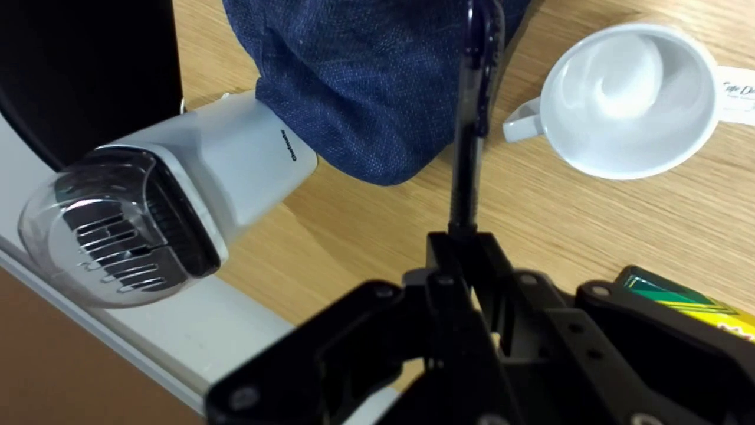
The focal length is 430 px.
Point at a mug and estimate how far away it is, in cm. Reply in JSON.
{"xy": [627, 105], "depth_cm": 31.3}
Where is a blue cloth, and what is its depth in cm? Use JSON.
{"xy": [359, 88], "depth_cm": 38.5}
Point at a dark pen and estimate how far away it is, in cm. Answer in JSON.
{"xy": [471, 117], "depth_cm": 14.7}
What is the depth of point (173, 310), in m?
0.779
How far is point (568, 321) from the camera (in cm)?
10.0
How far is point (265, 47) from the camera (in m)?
0.430
